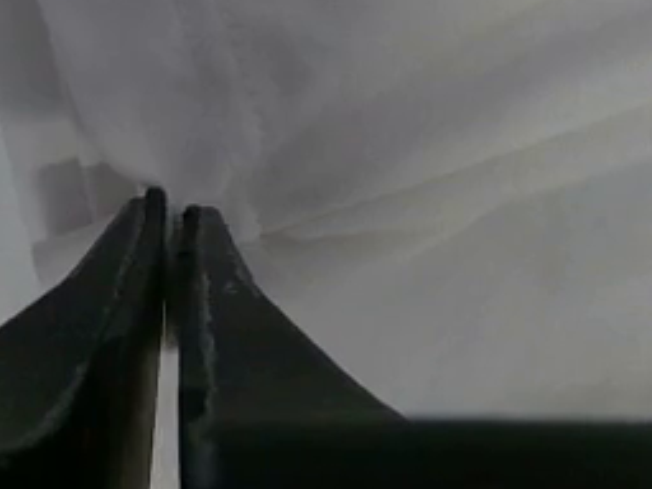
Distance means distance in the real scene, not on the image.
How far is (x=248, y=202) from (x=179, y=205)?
0.041 ft

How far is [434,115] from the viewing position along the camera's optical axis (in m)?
0.178

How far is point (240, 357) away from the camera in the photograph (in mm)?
89

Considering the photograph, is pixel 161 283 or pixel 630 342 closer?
pixel 161 283

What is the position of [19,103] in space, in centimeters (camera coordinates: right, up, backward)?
(-5.1, 2.3, -16.0)

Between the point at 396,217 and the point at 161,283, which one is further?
the point at 396,217

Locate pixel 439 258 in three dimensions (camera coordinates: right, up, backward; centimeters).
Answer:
(2.2, -0.2, -20.1)

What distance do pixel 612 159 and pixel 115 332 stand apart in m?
0.126

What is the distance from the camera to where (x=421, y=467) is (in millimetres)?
35

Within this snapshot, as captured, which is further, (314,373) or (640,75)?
(640,75)

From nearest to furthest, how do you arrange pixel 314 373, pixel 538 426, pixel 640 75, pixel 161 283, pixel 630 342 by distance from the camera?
1. pixel 538 426
2. pixel 314 373
3. pixel 161 283
4. pixel 640 75
5. pixel 630 342

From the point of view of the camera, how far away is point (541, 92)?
180 millimetres

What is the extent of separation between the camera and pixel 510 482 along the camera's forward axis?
0.114 feet

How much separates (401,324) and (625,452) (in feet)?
0.578

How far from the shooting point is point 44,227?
177 mm

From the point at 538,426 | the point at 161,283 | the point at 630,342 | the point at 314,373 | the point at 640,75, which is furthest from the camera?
the point at 630,342

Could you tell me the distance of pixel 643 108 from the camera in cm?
18.7

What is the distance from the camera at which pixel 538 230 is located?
20.2 cm

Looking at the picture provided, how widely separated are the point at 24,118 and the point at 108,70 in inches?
0.67

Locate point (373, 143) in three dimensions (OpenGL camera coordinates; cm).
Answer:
(0.8, 1.8, -17.9)

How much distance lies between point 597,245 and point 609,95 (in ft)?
0.120

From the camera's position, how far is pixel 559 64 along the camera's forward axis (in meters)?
0.177

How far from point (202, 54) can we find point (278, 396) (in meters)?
0.091
